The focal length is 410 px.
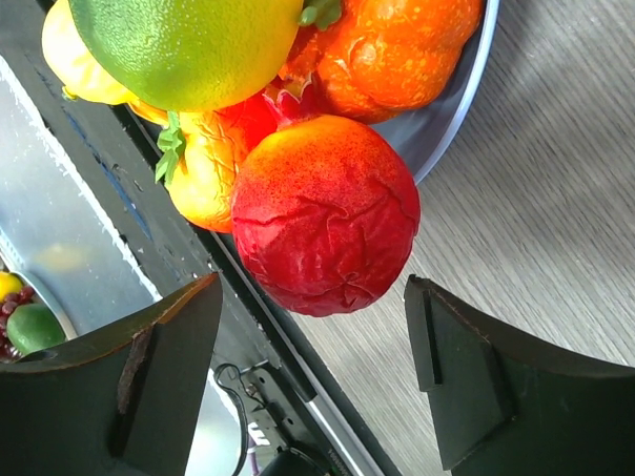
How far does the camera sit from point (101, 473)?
0.251 feet

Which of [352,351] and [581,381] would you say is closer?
[581,381]

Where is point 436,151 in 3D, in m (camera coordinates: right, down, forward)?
(0.041, -0.029, 0.140)

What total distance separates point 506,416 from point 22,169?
580 millimetres

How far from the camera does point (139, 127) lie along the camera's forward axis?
0.330m

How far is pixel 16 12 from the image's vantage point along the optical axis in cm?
35.4

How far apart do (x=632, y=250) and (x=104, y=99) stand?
8.39 inches

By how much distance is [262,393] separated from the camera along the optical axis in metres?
0.340

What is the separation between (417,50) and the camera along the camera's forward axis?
0.115 m

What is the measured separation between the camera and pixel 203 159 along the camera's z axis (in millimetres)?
158

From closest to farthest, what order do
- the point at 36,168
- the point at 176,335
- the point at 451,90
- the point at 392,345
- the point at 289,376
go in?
the point at 176,335, the point at 451,90, the point at 392,345, the point at 289,376, the point at 36,168

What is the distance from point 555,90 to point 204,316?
144mm

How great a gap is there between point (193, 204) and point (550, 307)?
0.157 metres

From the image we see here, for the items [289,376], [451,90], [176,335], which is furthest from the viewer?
[289,376]

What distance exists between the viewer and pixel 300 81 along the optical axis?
0.125m

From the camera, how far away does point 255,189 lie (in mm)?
117

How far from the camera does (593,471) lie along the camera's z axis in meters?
0.055

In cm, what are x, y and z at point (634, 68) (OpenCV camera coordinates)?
(10.1, -5.4, 12.9)

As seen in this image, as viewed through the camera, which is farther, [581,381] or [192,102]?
[192,102]

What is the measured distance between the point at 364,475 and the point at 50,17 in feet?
1.124

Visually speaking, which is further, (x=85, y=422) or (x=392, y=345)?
(x=392, y=345)

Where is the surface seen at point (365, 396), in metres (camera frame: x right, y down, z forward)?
(0.032, 0.106, 0.273)

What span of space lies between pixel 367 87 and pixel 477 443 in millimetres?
98
